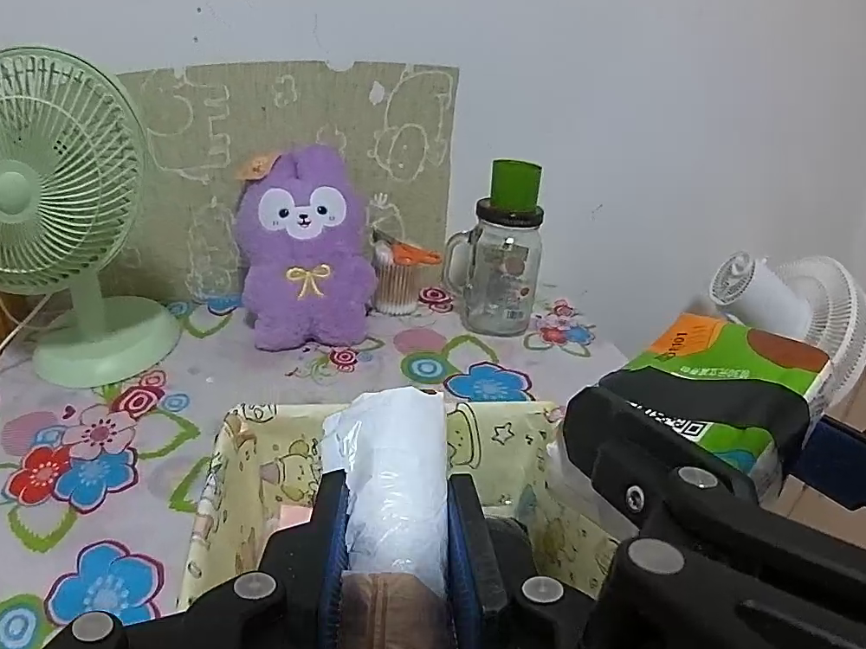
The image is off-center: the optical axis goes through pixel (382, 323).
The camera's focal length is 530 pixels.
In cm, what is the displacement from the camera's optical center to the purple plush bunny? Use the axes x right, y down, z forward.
(-8.9, -12.5, 51.3)
